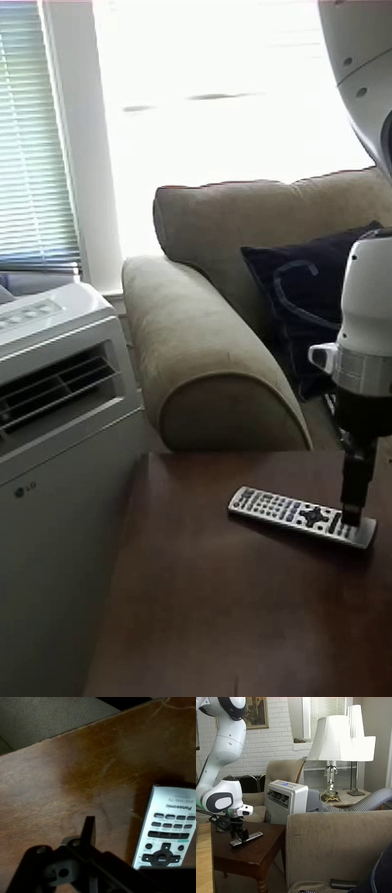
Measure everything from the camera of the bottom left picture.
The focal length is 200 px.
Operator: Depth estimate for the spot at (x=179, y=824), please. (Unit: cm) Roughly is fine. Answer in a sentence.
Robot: Seen from the camera, the spot at (x=179, y=824) lies at a depth of 18 cm.
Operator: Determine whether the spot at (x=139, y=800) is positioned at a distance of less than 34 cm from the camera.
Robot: Yes
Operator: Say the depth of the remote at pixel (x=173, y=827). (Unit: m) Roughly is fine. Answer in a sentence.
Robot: The range from the camera to the remote at pixel (x=173, y=827) is 0.18 m.
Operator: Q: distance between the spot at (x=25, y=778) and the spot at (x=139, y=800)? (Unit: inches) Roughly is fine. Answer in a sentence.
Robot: The distance from the spot at (x=25, y=778) to the spot at (x=139, y=800) is 4 in.
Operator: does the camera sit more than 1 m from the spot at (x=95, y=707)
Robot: No
